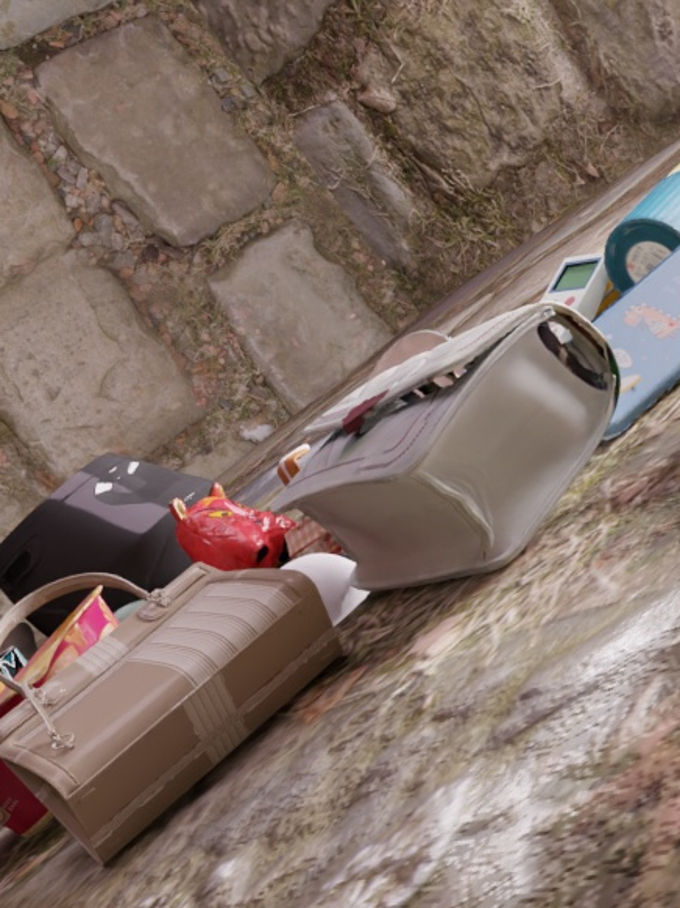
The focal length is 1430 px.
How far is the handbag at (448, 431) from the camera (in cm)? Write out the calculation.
Edge pixels: (344, 552), (604, 338)
True span ≈ 19.0 cm
Span in the image = √((604 − 344)² + (552 − 338)²) = 337 px
Depth = focal length × true span ÷ span in the image = 1430 × 19.0 ÷ 337 = 80.6 cm
